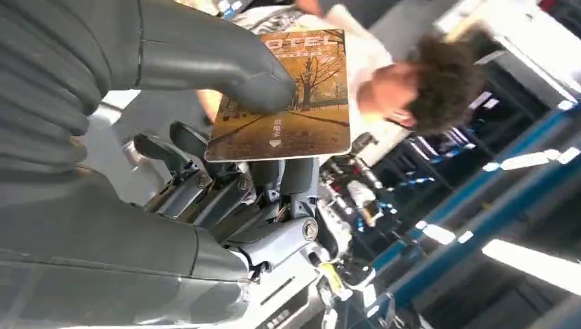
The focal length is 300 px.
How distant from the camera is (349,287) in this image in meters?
2.027

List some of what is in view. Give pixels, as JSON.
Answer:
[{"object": "card", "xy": [315, 122]}]

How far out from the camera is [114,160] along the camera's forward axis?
1490mm

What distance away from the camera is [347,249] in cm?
207.1

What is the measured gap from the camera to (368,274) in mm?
2039

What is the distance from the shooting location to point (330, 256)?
77.05 inches
